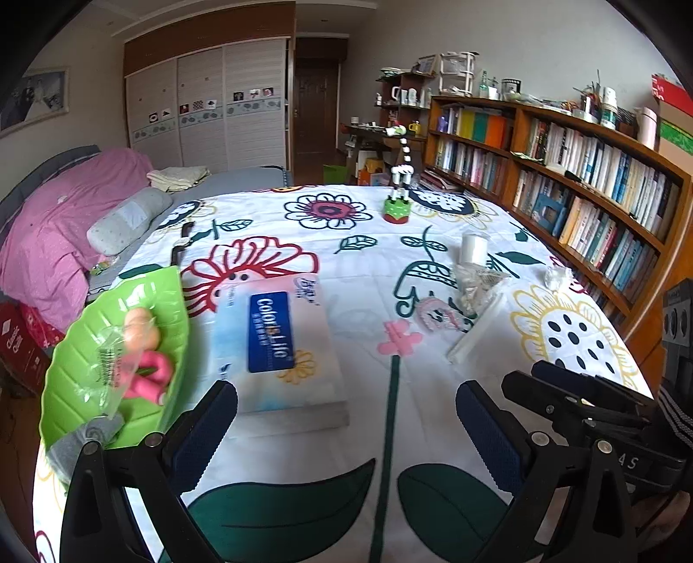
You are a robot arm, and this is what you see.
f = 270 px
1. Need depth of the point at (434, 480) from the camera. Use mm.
153 mm.
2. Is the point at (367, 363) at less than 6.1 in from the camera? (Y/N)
N.
